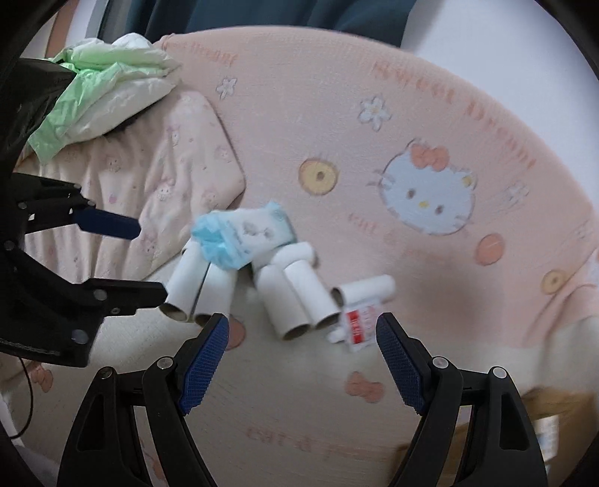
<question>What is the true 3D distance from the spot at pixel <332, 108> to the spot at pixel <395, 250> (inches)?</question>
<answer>10.7 in</answer>
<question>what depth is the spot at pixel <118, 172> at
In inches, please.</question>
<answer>10.3 in</answer>
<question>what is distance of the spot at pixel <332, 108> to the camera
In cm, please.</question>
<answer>32.3 cm</answer>
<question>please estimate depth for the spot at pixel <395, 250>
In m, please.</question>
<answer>0.393 m</answer>
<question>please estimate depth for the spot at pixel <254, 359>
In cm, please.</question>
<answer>23.1 cm</answer>
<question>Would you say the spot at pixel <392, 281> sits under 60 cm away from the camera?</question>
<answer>Yes</answer>
